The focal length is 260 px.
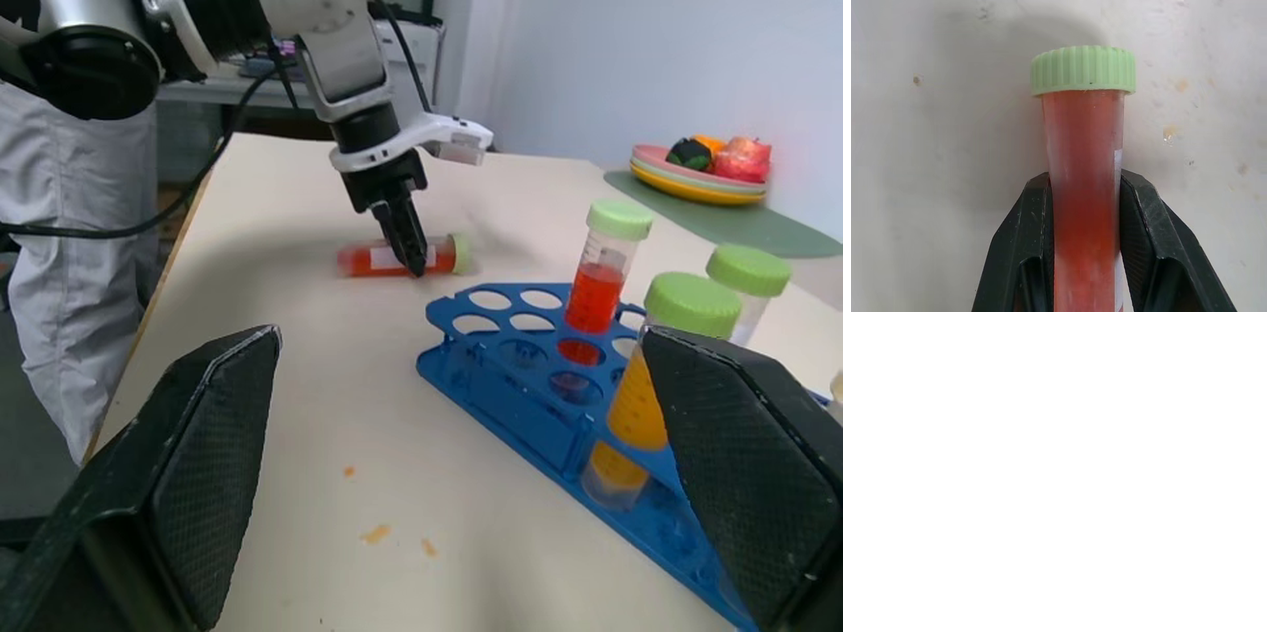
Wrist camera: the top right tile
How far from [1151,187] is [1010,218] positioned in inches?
1.66

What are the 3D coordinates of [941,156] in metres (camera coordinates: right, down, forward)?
(-0.049, -0.001, 0.106)

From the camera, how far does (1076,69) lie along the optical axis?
6.9 centimetres

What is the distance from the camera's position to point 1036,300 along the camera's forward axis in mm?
64

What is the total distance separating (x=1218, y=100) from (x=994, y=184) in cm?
9.7

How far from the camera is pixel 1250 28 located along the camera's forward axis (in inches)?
3.83

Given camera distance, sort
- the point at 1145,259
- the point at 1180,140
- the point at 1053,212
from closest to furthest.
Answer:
the point at 1145,259 → the point at 1053,212 → the point at 1180,140

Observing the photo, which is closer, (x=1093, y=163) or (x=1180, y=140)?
(x=1093, y=163)

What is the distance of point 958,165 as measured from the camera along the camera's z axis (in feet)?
0.349

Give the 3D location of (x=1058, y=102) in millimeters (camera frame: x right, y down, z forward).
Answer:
(0, -16, 75)

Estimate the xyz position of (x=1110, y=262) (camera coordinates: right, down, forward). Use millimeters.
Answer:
(17, 34, 83)

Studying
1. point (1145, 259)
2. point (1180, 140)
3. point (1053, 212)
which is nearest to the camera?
point (1145, 259)

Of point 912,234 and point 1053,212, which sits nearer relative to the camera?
point 1053,212

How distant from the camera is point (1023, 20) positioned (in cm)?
9.5

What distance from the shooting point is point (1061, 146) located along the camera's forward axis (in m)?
0.077

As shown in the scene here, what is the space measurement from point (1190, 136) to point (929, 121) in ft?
0.349

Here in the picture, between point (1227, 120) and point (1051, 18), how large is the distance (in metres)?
0.081

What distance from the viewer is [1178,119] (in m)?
0.102

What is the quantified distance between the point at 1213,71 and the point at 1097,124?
0.061 m

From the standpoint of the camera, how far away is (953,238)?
4.41 inches

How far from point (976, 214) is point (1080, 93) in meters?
0.070

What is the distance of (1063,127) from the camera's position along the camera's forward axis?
2.96 inches

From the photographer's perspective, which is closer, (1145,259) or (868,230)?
(1145,259)
